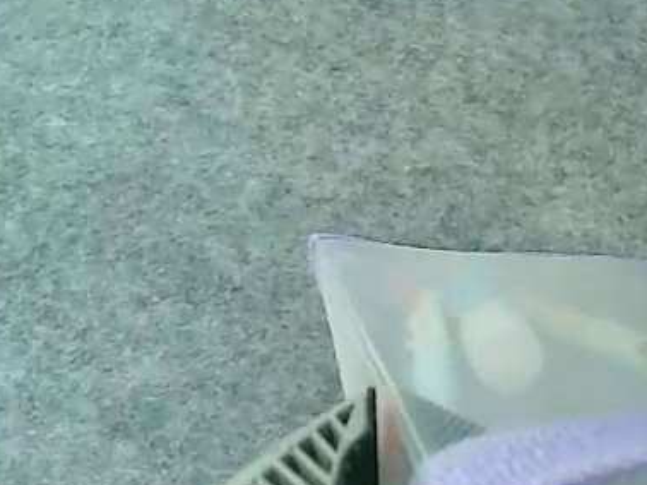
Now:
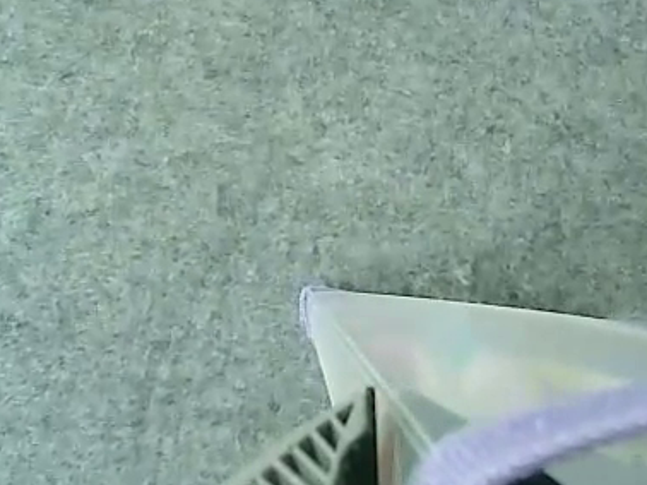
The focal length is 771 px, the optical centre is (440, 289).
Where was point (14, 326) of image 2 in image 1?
[230, 289]
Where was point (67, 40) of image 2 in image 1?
[344, 38]
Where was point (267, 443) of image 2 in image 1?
hidden
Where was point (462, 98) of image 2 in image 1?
out of view
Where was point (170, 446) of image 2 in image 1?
hidden
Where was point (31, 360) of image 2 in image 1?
[238, 325]
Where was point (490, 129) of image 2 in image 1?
out of view
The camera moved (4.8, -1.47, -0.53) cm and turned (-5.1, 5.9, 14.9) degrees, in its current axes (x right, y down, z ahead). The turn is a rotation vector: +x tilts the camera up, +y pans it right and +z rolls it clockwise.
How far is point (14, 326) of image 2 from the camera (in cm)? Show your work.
Same point in image 1: (230, 289)
Lens distortion: small
Corrected for the turn = (230, 289) rotated by (5.1, -5.9, -14.9) degrees = (141, 286)
Parallax in x = 141 - 14 = 127 px
Pixels from centre = 141 - 440 = -299 px
Depth = (focal length × move right - pixels from centre × move ahead) / parallax = (771 × 4.8 - (-299) × (-0.53)) / 127 = (3700.8 - 158.47) / 127 = 3542.33 / 127 = 27.9 cm
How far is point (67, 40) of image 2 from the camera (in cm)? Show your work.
Same point in image 1: (344, 38)
Lens distortion: small
Corrected for the turn = (344, 38) rotated by (5.1, -5.9, -14.9) degrees = (184, 0)
Parallax in x = 184 - 67 = 117 px
Pixels from centre = 184 - 440 = -256 px
Depth = (focal length × move right - pixels from centre × move ahead) / parallax = (771 × 4.8 - (-256) × (-0.53)) / 117 = (3700.8 - 135.68) / 117 = 3565.12 / 117 = 30.5 cm
